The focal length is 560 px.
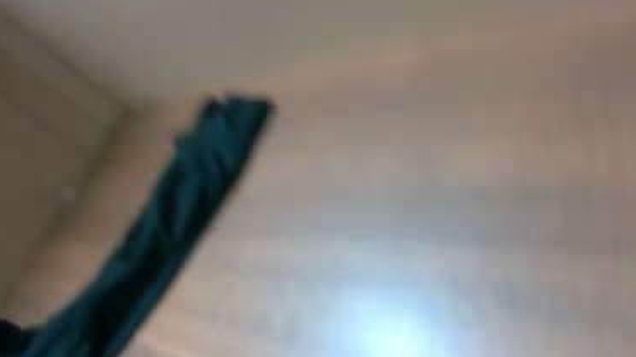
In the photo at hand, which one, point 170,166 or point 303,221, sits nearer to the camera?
point 303,221

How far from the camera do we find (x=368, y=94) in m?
0.58

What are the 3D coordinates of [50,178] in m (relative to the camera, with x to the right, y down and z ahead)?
(-0.459, 0.001, 0.974)

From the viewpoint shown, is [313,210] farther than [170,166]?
No

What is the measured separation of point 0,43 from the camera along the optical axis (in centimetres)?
93.2

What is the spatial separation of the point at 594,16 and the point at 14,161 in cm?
88.4

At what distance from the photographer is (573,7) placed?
462 millimetres

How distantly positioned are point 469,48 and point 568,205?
211mm

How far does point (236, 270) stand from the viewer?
549 millimetres

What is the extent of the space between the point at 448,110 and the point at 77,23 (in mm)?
615

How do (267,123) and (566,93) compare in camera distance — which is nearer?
(566,93)

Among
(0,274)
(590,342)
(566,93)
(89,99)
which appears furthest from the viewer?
(89,99)

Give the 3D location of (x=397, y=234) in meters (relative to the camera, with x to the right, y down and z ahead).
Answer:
(0.064, 0.045, 0.441)

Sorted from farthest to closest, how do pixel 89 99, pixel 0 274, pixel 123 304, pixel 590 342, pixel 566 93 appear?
pixel 89 99 → pixel 0 274 → pixel 123 304 → pixel 566 93 → pixel 590 342

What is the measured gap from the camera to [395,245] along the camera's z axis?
436 mm

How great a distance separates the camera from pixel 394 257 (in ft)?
1.41

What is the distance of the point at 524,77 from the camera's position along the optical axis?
452 millimetres

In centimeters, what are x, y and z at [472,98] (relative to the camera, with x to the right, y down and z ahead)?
(13.4, -6.9, 47.6)

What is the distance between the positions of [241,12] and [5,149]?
519 mm

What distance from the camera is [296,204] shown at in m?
0.55

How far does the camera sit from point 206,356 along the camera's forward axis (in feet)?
1.66

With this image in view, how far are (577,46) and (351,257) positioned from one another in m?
0.25

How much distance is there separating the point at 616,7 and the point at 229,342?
428 mm
